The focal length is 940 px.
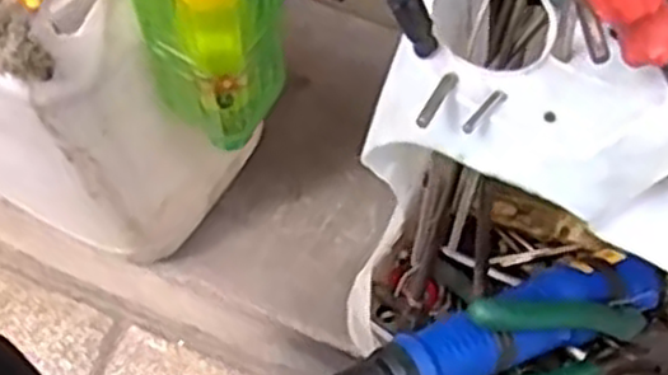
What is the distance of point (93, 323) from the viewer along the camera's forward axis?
844 mm

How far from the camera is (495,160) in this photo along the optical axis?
37.4 cm

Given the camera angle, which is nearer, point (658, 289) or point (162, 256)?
point (658, 289)

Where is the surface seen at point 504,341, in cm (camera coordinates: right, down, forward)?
(9.9, 8.9, 54.4)

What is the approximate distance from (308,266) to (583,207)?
336 millimetres

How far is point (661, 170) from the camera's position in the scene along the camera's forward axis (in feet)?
1.179

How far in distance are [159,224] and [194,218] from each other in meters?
0.037

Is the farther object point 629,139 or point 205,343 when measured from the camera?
point 205,343

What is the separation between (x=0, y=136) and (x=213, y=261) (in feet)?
0.699

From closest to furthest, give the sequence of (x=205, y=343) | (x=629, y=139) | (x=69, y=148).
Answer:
1. (x=629, y=139)
2. (x=69, y=148)
3. (x=205, y=343)

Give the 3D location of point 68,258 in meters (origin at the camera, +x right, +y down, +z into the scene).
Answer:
(-0.226, 0.060, 0.788)

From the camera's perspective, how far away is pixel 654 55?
327 millimetres

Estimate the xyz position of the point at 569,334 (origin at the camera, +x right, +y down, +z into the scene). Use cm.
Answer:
(14.2, 8.9, 56.8)

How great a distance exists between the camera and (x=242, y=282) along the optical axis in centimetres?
68.1

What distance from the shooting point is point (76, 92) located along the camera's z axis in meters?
0.449

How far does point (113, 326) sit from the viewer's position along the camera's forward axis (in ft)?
2.762

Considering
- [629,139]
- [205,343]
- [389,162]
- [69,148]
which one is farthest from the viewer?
[205,343]

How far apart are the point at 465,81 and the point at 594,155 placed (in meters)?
0.058

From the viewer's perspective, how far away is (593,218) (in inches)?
14.83

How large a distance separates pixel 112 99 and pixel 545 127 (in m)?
0.218

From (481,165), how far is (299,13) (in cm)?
42.2

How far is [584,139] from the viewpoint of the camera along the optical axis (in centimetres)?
36.5

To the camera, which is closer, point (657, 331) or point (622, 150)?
point (622, 150)
